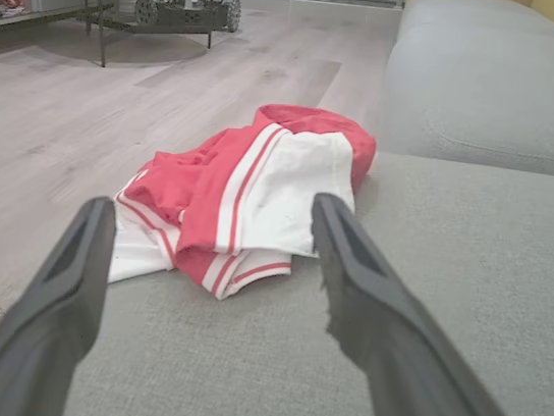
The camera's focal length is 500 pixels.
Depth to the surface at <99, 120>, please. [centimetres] 160.5 cm
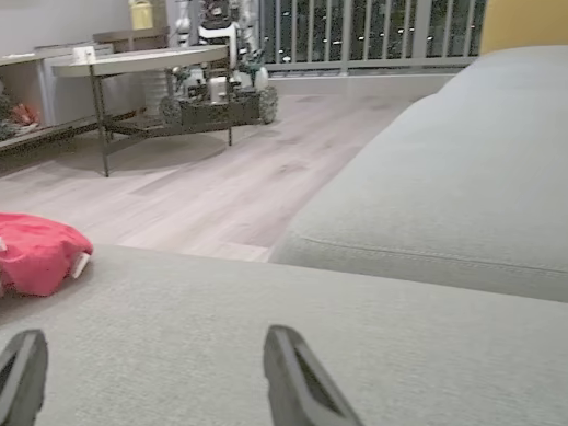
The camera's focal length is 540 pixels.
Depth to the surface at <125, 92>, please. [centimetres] 358.1 cm
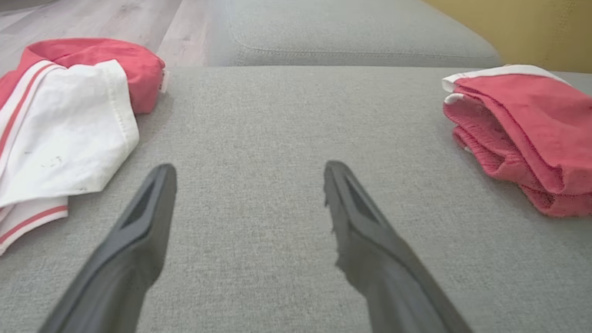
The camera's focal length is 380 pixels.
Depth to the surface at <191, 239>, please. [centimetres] 24.3 cm
